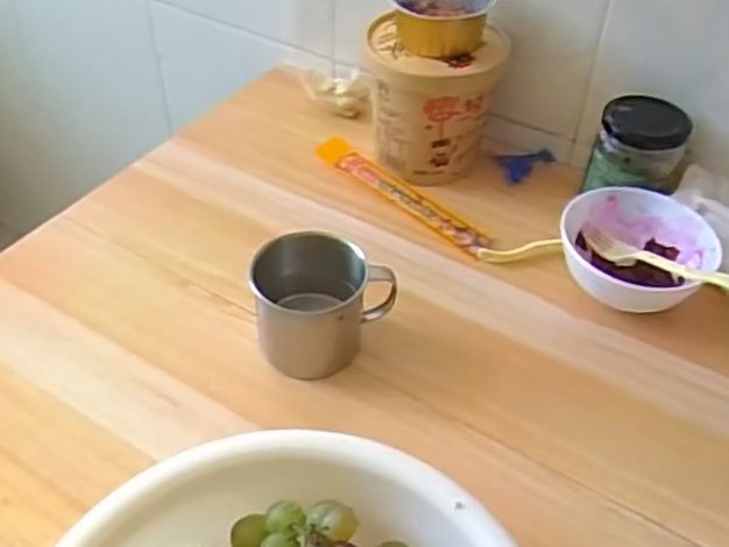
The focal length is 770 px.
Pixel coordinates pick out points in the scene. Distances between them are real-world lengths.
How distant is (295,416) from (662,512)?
0.225m

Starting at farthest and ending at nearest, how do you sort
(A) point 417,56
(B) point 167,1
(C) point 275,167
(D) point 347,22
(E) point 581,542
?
(B) point 167,1, (D) point 347,22, (C) point 275,167, (A) point 417,56, (E) point 581,542

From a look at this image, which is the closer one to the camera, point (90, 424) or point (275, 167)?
point (90, 424)

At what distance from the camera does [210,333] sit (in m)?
0.529

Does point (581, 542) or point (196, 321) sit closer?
point (581, 542)

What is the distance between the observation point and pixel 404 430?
1.567 ft

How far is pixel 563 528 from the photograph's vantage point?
426 mm

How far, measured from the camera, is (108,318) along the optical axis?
0.530 metres

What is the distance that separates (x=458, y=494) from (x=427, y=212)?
30.1 centimetres

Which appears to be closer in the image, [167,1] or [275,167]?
[275,167]

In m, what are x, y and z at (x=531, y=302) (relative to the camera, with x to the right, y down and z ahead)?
(0.123, 0.021, 0.565)

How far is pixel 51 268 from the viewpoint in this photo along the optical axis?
0.564 m

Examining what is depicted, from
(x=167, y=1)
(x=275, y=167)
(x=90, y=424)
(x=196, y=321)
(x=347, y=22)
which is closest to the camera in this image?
(x=90, y=424)

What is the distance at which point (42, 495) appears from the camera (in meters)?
0.437

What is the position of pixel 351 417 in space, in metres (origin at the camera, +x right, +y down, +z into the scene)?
(-0.008, 0.091, 0.485)

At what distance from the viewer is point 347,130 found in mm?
711

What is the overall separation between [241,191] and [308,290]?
18.0 centimetres

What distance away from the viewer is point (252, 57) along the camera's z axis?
90.1cm

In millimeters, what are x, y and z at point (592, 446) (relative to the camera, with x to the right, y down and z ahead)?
(140, 106, 471)

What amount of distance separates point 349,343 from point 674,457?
21.2 cm

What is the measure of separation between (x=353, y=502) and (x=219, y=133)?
1.338 feet

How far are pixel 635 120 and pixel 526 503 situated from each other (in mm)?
297

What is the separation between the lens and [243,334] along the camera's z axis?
530 mm
